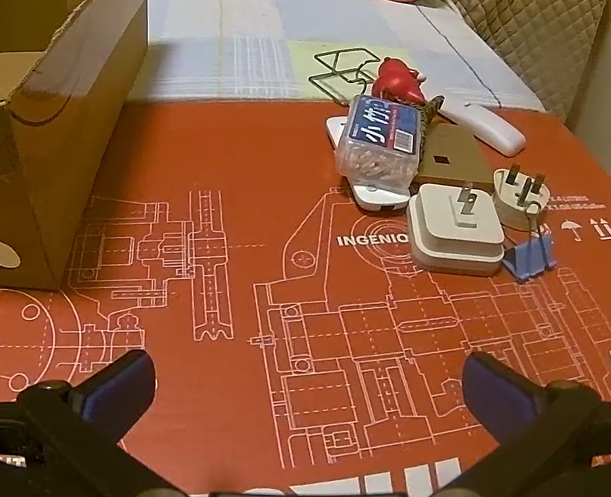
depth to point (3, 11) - 44.0 cm
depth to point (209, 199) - 35.4 cm
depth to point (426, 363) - 27.8 cm
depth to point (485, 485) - 6.4 cm
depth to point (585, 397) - 8.6 cm
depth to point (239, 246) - 32.5 cm
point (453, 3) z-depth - 72.8 cm
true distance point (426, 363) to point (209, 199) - 18.5 cm
